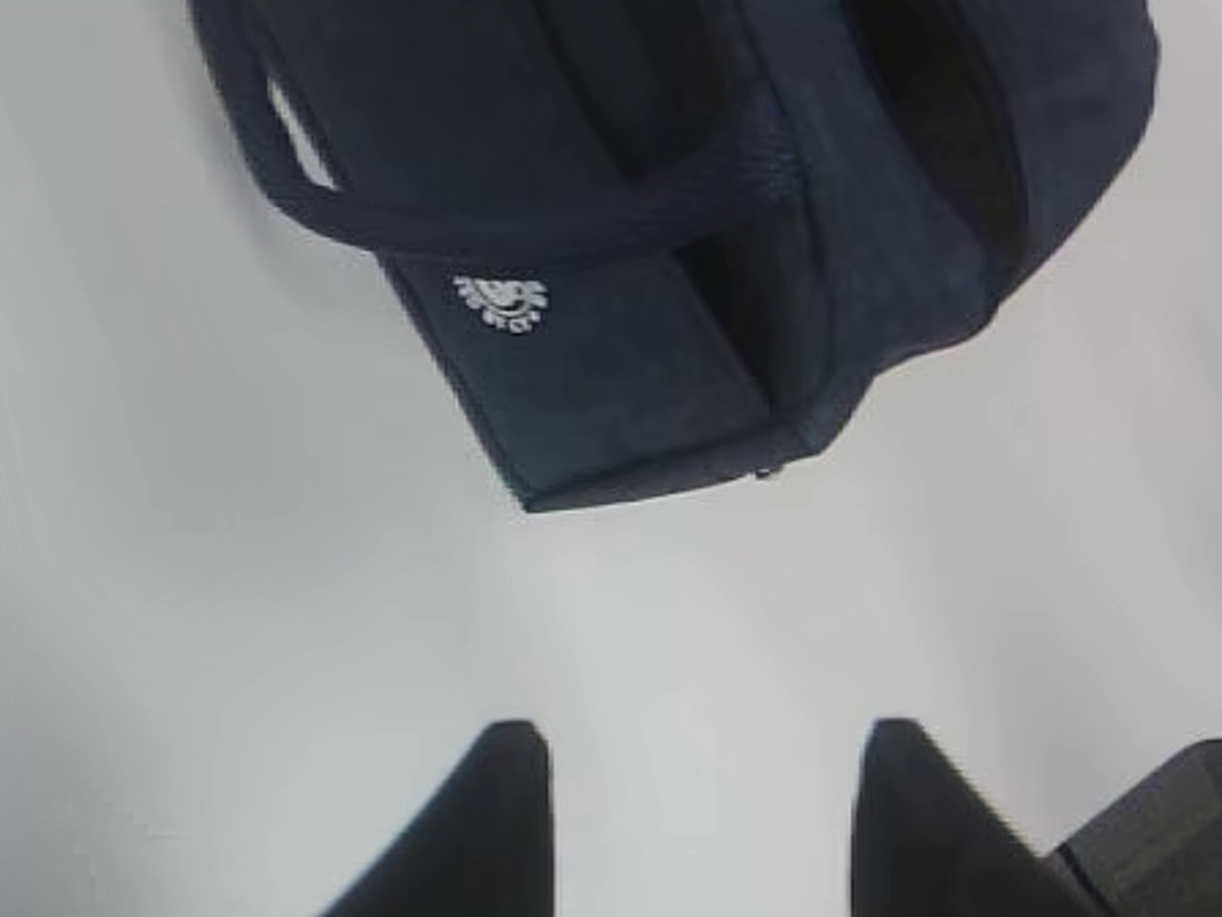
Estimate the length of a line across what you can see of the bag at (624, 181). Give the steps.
True size ≈ 17.1 cm
Edges: (257, 181), (1108, 181)
Size in the image = 1108 - 257 = 851 px
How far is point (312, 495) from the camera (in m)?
0.35
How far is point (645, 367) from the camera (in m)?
0.28
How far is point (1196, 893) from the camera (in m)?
1.57
